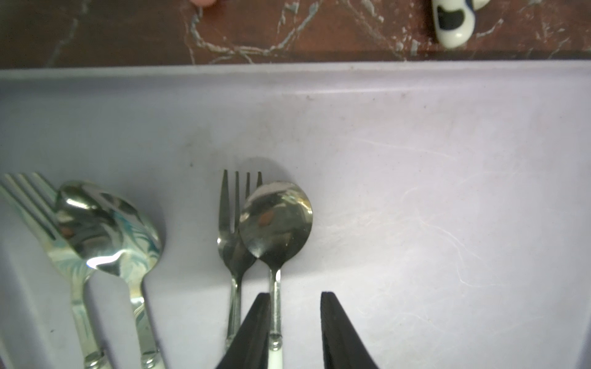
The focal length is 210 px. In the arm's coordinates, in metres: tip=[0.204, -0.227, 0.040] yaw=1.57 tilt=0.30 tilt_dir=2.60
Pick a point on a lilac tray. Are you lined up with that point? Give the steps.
Lilac tray: at (416, 96)
Spot straight below the gripper: (288, 266)
Offset right in the picture ≈ 0.069 m
Offset up in the picture ≈ 0.088 m
Picture right, in the arm's axes = (cos(yaw), sin(yaw)) = (cos(1.57), sin(1.57)) = (0.001, 1.000)
Picture up, in the arm's axes = (-sin(yaw), cos(yaw)) = (-1.000, 0.001)
Move = offset right * picture right + offset up * picture up = 0.069 * (0.001, 1.000) + 0.088 * (-1.000, 0.001) = (-0.088, 0.069) m
Target = tip + move = (0.204, -0.227) + (-0.088, 0.069) = (0.116, -0.158) m
Length of the move = sqrt((-0.088)^2 + 0.069^2) = 0.112 m
Lined up (within 0.02 m)? 0.112 >= 0.02, so no
